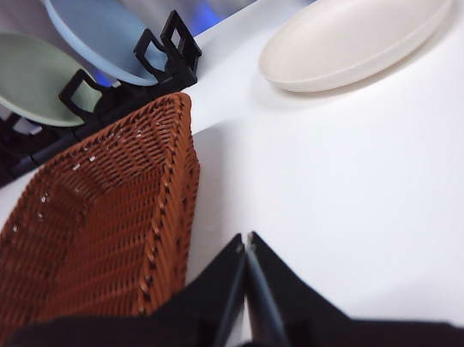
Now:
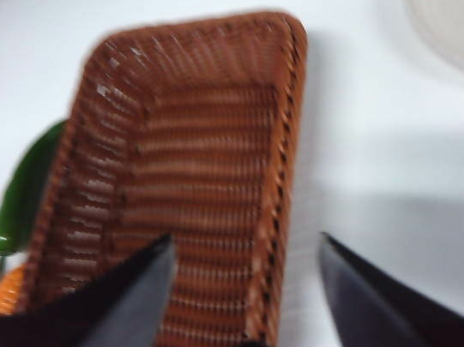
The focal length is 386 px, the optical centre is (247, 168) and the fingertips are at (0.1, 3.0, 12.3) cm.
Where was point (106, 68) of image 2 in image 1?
[47, 182]
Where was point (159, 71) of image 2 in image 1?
[92, 177]
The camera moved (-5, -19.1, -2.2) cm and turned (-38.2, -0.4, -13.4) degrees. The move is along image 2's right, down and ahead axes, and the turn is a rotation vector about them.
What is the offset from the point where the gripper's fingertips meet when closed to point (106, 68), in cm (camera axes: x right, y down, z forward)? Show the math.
Same point in image 1: (47, 182)
Lens distortion: small
With the camera's turn undone = (47, 182) rotated by (38.2, 0.4, 13.4) degrees = (32, -180)
Parallax in y = -180 - 68 = -248 px
Pixels from centre = -180 - 168 = -348 px
Depth = (focal length × move down - pixels from centre × move ahead) / parallax = (386 × (-19.1) - (-348) × (-2.2)) / (-248) = (-7372.6 - 765.6) / (-248) = -8138.2 / (-248) = 32.8 cm
Right of the camera ≈ -11.8 cm
Down from the camera ≈ -8.4 cm
From the fingertips = (right, down, depth) - fingertips = (-11.8, -8.4, 32.8) - (0.1, 3.0, 12.3) = (-11.9, -11.4, 20.5) cm
Between the fingers? no
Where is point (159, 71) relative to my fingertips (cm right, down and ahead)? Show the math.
Same point in image 1: (92, 177)
Lens distortion: small
With the camera's turn undone = (92, 177) rotated by (38.2, 0.4, 13.4) degrees = (90, -172)
Parallax in y = -172 - 71 = -243 px
Pixels from centre = -172 - 168 = -340 px
Depth = (focal length × move down - pixels from centre × move ahead) / parallax = (386 × (-19.1) - (-340) × (-2.2)) / (-243) = (-7372.6 - 748) / (-243) = -8120.6 / (-243) = 33.4 cm
Right of the camera = (x - centre x) × depth / focal length = (159 - 247) × 33.4 / 386 = -7.6 cm
Down from the camera = (y - centre y) × depth / focal length = (71 - 168) × 33.4 / 386 = -8.4 cm
From the fingertips = (right, down, depth) - fingertips = (-7.6, -8.4, 33.4) - (0.1, 3.0, 12.3) = (-7.7, -11.4, 21.1) cm
Between the fingers? no
